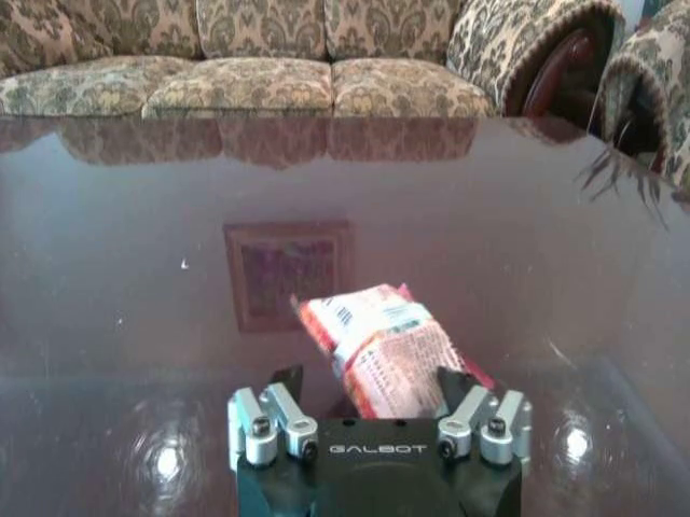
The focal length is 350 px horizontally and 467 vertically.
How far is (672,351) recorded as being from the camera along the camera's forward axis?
29.4cm

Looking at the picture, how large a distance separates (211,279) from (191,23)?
1468 millimetres

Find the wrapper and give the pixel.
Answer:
(384, 350)

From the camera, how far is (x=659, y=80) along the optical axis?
2.797ft

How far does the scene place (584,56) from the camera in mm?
1057

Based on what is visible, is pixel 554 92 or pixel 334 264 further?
pixel 554 92

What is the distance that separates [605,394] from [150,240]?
44.0 centimetres

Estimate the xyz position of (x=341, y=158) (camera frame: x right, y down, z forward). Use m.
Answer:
(-0.012, -0.127, 0.566)

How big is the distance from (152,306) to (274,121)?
444mm

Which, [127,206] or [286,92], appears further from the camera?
[286,92]

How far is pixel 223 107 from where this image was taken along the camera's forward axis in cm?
100.3

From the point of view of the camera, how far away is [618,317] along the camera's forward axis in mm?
322

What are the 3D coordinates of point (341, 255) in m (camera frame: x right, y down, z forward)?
(-0.008, -0.007, 0.378)

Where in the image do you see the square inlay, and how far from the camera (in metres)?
(289, 273), 0.355 metres

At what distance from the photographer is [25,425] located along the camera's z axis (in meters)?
0.23

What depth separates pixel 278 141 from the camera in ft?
2.01

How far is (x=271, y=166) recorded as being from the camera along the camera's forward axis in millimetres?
538

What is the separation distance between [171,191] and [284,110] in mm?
613

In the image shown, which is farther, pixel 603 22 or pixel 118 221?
pixel 603 22
